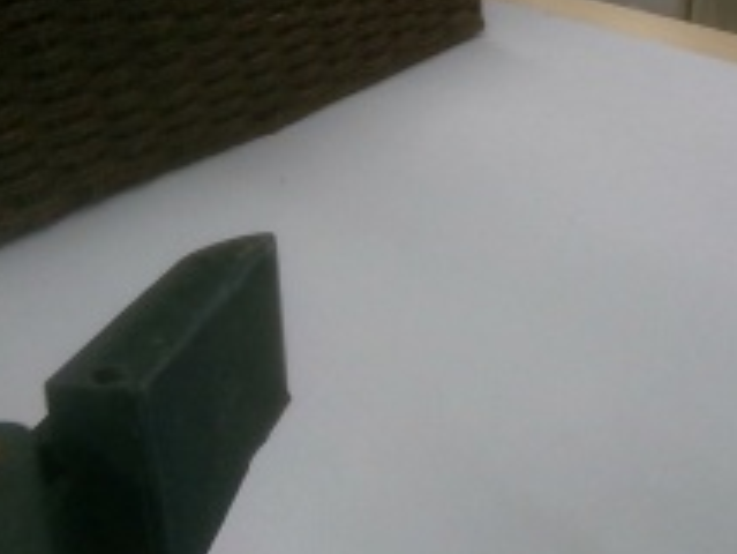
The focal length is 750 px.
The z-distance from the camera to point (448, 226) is 344 millimetres.
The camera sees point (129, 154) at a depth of 397 millimetres.
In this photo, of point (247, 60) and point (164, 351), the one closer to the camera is point (164, 351).
